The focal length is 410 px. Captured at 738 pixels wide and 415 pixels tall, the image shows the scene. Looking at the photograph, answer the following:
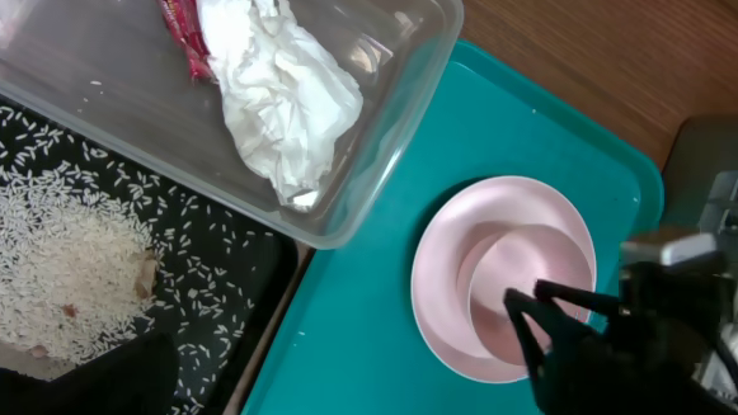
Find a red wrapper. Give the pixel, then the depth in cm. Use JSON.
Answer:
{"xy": [178, 17], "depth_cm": 27.6}

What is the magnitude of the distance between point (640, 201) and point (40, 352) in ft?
1.797

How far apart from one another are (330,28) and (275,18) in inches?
2.44

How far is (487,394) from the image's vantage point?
390 millimetres

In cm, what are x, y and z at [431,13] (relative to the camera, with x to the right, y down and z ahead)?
(4.1, -12.9, 27.2)

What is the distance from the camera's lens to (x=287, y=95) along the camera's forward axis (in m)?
0.300

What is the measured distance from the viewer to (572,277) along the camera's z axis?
0.375m

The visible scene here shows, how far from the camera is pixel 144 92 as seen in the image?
31.0cm

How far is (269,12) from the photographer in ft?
0.956

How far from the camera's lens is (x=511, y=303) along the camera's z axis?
301mm

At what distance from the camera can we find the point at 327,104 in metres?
0.315

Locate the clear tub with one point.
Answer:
(388,104)

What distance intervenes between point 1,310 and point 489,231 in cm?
38.6

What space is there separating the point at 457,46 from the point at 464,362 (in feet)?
0.920

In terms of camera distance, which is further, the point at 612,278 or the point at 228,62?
the point at 612,278

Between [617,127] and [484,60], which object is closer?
[484,60]

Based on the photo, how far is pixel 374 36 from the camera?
347mm

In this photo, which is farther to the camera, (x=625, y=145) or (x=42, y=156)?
(x=625, y=145)

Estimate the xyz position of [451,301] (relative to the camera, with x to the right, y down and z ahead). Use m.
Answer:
(0.075, 0.085, 0.372)
